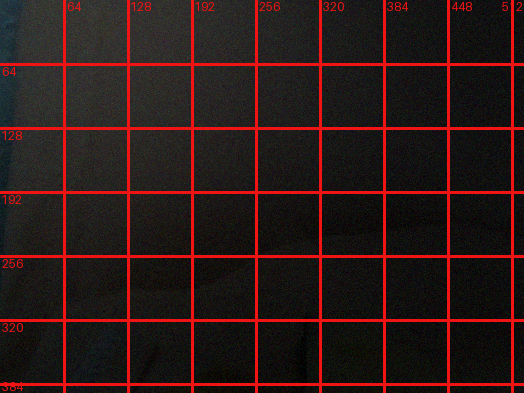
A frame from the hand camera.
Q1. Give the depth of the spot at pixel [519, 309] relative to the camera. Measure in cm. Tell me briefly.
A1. Somewhere near 19.1cm.

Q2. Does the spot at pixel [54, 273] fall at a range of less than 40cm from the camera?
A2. yes

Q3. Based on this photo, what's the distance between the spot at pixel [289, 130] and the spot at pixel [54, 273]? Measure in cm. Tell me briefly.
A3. Roughly 6.6cm.

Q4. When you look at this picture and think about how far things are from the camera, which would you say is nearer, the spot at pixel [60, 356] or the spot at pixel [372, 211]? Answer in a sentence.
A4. The spot at pixel [60, 356] sits closer.

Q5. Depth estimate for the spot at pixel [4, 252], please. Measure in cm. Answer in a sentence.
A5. It's roughly 15.1cm from the lens.

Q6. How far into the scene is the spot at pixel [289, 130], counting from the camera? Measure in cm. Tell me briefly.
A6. About 16.3cm.

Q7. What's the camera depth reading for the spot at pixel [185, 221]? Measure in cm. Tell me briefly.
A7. 16.2cm, roughly.

